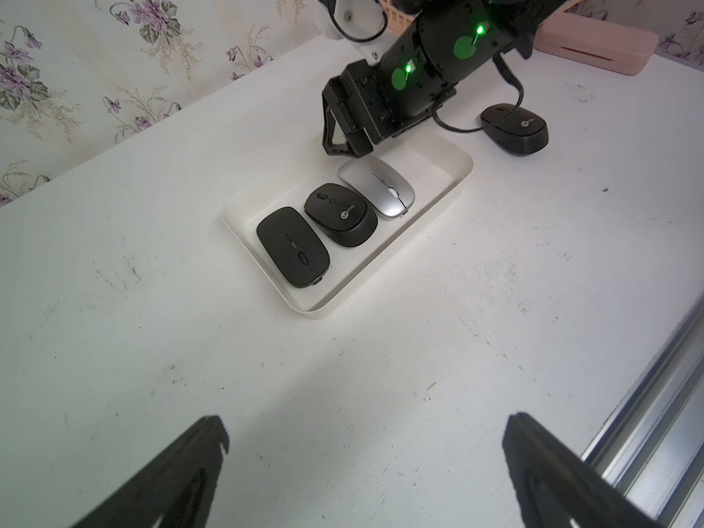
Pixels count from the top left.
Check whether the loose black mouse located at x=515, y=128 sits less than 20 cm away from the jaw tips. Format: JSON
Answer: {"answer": false}
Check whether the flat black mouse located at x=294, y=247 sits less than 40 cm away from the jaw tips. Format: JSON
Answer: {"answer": true}
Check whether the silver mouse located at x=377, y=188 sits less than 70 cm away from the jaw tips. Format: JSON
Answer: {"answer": true}
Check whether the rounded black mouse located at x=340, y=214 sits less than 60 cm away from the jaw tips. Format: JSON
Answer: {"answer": true}
